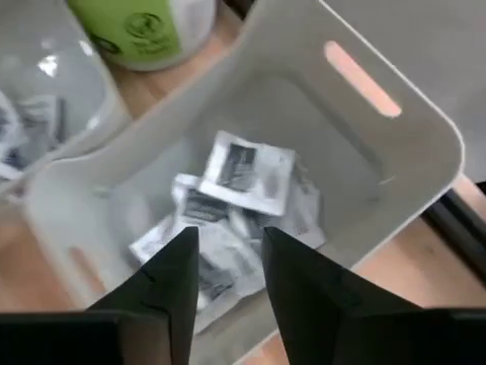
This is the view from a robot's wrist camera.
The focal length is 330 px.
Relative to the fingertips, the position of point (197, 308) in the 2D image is lower.
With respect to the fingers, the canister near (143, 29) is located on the left.
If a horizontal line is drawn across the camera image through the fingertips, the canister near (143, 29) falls above it.
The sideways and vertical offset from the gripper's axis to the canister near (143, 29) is 0.050 metres left and 0.074 metres up.
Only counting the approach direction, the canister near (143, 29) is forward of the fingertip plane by 0.140 metres.
